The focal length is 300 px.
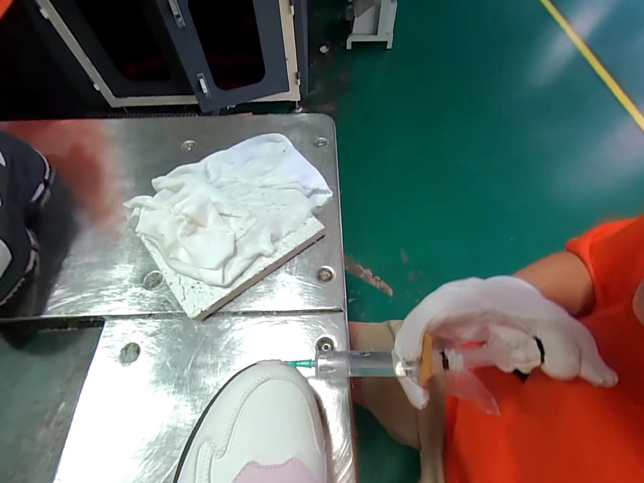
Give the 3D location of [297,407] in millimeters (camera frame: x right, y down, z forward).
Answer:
(-17, 112, 204)

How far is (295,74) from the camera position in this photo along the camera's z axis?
1441mm

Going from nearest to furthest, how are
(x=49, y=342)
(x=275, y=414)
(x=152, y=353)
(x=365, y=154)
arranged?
(x=275, y=414) → (x=152, y=353) → (x=49, y=342) → (x=365, y=154)

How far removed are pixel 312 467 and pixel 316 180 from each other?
0.28 m

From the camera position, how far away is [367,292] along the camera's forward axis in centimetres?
113.5

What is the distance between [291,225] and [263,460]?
208mm

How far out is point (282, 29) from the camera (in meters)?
1.28

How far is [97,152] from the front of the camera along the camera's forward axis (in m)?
0.40

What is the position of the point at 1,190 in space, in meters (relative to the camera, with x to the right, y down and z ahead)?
(-0.336, -0.054, 0.319)

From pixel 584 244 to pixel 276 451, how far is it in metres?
0.38

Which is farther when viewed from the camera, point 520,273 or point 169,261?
point 520,273

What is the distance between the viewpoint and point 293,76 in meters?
1.44

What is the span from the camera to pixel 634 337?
199mm

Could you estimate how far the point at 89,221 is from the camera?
0.40 metres

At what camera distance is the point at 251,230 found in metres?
0.32

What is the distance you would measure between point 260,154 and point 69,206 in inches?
10.53

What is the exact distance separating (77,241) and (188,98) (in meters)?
1.32

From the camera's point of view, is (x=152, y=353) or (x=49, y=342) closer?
(x=152, y=353)

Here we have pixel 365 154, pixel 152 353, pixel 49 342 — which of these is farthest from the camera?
pixel 365 154

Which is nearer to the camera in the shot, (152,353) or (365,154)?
(152,353)

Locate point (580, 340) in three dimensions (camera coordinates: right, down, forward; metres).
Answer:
(0.153, 0.058, 0.179)

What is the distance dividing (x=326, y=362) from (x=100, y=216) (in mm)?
373

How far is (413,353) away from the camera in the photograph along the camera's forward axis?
0.19 m
